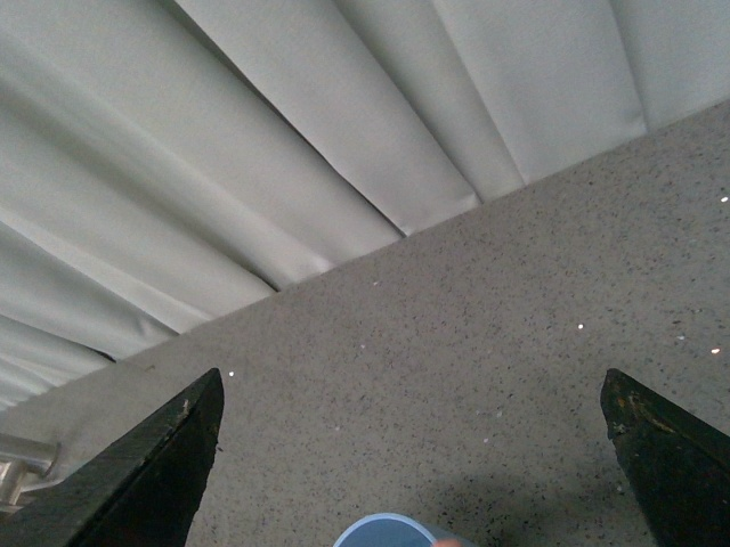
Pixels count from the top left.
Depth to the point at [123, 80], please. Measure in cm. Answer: 31.9cm
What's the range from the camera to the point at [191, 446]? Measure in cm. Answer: 8.3cm
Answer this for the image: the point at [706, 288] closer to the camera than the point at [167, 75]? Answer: yes
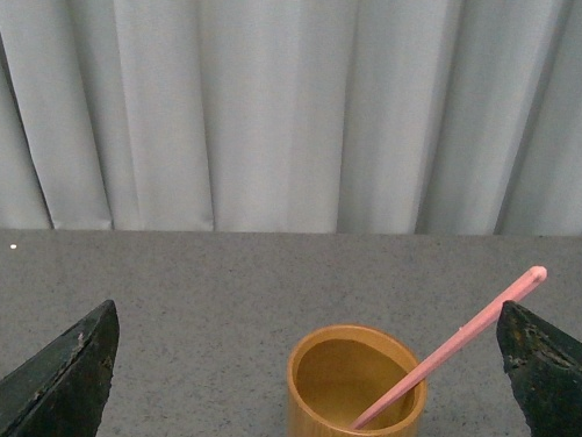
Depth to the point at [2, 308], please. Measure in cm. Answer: 48.6cm
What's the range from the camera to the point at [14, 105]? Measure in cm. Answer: 53.3cm
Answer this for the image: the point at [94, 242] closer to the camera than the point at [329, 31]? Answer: no
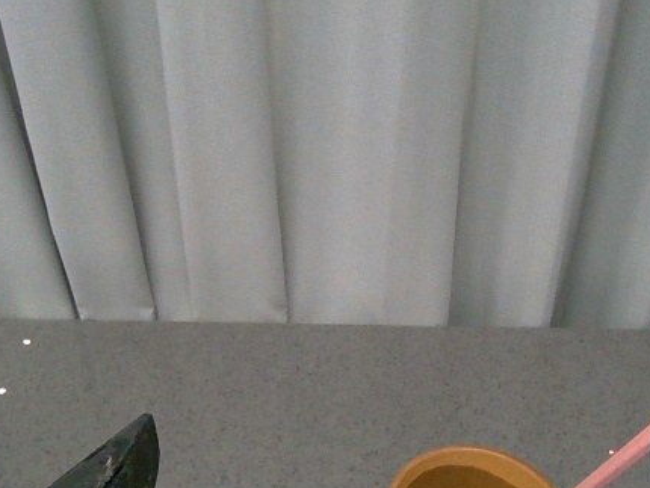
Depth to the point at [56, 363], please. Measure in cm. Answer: 57.3cm
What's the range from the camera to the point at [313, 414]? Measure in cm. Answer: 50.4cm
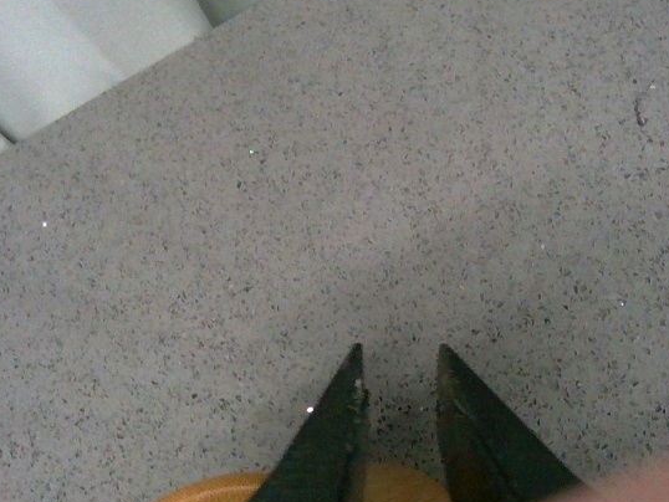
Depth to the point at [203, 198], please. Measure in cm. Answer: 28.9cm
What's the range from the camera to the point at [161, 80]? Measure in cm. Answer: 33.8cm
